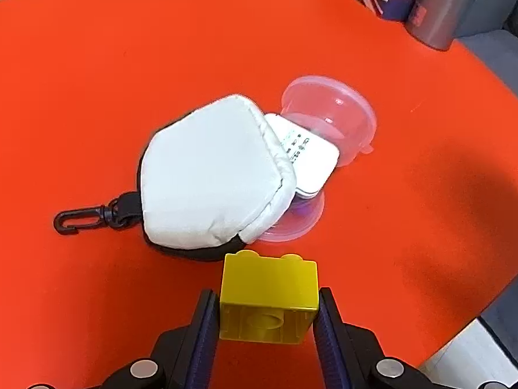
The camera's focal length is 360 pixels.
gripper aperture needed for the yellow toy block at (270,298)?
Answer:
Around 3.1 cm, I'd say.
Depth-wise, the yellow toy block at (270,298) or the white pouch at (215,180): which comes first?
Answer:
It looks like the yellow toy block is nearer.
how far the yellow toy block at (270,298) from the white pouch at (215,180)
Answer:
Roughly 6.9 cm.
